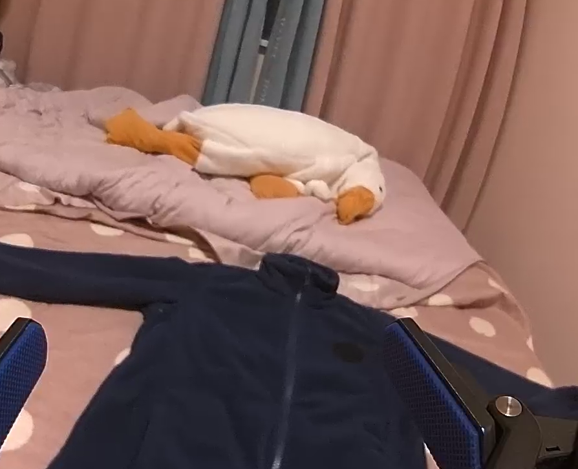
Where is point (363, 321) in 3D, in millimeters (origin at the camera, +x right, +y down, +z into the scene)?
(127, 145, 655)

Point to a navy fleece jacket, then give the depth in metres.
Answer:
(257, 416), 0.426 metres

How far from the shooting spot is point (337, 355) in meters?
0.568

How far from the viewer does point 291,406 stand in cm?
45.5

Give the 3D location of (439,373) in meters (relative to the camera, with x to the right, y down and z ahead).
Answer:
(0.038, 0.034, 0.090)

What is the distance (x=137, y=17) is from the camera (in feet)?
4.331

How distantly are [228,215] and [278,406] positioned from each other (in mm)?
402

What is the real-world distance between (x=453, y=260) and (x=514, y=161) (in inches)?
33.77

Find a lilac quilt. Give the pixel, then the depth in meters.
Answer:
[154,184], 0.766 meters

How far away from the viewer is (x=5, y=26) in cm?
123.2

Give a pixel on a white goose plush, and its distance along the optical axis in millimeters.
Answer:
(283, 152), 942 millimeters

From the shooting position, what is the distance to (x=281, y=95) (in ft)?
4.799

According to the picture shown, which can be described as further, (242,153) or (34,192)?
(242,153)

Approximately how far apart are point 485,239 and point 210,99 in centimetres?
127.4

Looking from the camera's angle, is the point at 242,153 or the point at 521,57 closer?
the point at 242,153

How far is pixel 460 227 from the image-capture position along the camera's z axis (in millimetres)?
1718

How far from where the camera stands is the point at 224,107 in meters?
0.969

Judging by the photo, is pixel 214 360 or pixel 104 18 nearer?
pixel 214 360

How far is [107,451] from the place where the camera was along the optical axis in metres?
0.318

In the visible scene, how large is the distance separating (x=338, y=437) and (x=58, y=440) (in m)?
0.303
